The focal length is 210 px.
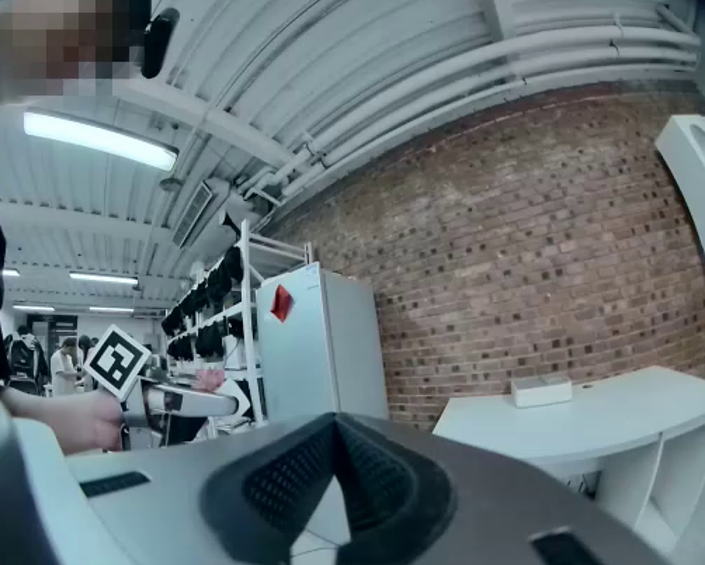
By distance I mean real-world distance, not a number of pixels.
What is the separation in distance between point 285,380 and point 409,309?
2.748 feet

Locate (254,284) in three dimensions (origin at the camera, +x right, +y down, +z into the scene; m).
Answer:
(-0.666, 0.005, 1.362)

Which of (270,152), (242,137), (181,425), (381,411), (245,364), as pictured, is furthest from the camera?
(270,152)

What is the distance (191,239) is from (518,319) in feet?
10.742

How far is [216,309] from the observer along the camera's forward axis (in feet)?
5.083

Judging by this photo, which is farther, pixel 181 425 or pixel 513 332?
pixel 513 332

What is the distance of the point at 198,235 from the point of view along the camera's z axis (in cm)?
222.2

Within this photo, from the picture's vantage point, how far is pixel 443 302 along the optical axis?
1.199 metres

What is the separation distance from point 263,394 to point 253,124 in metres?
2.070

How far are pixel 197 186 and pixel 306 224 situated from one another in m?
1.316

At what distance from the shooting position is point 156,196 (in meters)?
1.787

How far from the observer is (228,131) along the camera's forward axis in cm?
128.4

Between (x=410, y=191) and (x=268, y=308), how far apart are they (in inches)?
47.57

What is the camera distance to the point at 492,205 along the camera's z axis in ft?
3.687

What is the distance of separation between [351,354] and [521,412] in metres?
0.823

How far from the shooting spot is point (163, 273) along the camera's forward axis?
3308 millimetres

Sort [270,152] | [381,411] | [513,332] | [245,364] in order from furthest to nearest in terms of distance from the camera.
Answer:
[270,152], [245,364], [381,411], [513,332]

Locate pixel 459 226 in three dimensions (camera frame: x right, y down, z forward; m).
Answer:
(0.648, -0.344, 1.214)

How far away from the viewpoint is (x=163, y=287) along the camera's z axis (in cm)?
350.9

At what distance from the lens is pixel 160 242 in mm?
2440

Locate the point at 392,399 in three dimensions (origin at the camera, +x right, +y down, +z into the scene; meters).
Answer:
(0.271, 0.759, 1.244)

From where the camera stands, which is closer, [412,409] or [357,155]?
[412,409]

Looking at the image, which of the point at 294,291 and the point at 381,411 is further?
the point at 381,411
